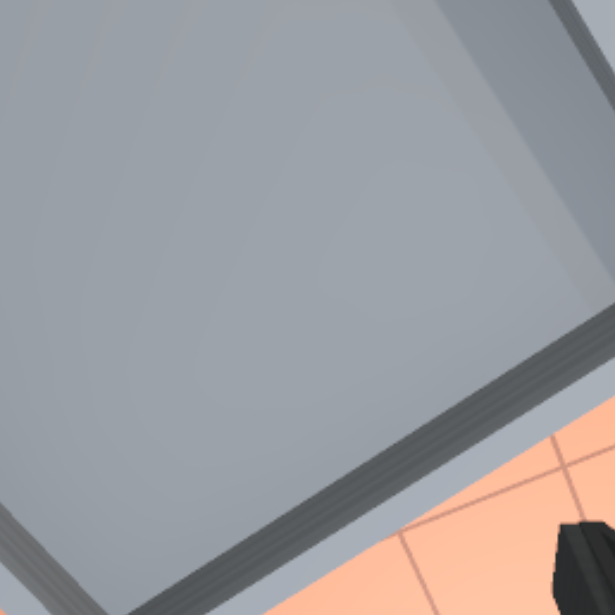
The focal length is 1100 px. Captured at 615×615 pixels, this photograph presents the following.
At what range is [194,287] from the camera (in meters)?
0.214

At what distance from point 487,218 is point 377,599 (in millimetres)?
92

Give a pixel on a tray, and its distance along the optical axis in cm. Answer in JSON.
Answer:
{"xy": [141, 110], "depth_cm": 20.0}

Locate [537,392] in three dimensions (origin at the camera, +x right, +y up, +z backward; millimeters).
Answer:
(44, -16, -217)

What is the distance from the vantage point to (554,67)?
20.5cm

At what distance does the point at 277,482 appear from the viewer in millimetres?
233

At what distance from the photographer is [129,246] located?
8.25 inches

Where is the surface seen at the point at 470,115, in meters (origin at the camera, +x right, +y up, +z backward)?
(0.030, 0.036, -0.207)

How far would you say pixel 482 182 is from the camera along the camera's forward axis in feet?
0.697

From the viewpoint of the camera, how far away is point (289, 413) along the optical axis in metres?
0.227

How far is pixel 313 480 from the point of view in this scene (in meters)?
0.234

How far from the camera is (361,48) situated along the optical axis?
0.656 ft
